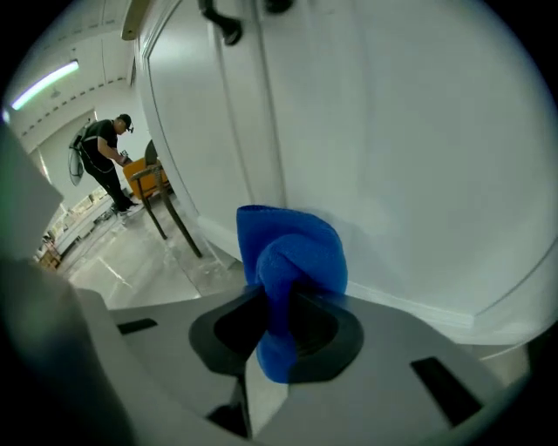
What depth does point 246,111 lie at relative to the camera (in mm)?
74

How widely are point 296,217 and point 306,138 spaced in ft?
0.180

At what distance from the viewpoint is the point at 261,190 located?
0.113 meters

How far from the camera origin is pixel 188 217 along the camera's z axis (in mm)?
328

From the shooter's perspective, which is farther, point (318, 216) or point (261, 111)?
point (318, 216)

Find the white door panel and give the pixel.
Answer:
(400,147)

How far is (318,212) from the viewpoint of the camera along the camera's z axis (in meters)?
0.093

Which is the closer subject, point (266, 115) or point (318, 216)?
point (266, 115)

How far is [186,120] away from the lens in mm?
112

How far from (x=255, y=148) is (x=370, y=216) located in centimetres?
9.2

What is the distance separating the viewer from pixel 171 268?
49.2cm

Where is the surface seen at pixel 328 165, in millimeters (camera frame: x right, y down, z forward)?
(28, -32, 70)

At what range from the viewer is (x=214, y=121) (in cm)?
9.3

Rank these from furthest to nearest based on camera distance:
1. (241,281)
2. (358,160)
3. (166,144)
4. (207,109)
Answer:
1. (241,281)
2. (166,144)
3. (207,109)
4. (358,160)

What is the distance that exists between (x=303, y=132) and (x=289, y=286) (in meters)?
0.102

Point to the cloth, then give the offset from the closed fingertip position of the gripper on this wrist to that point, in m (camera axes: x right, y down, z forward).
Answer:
[292,253], offset (0.016, -0.030, -0.016)

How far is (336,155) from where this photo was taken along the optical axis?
6.4cm

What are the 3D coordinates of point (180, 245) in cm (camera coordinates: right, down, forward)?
(-52.6, 13.1, 59.4)

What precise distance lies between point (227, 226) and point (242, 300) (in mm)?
156
